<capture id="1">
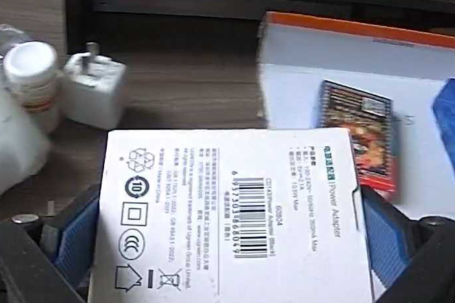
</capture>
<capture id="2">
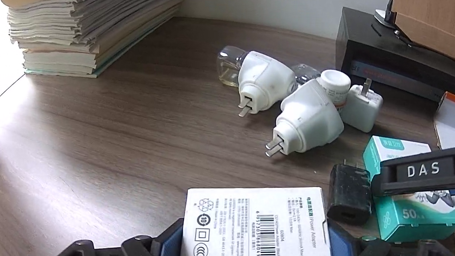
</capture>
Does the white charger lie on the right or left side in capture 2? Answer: Right.
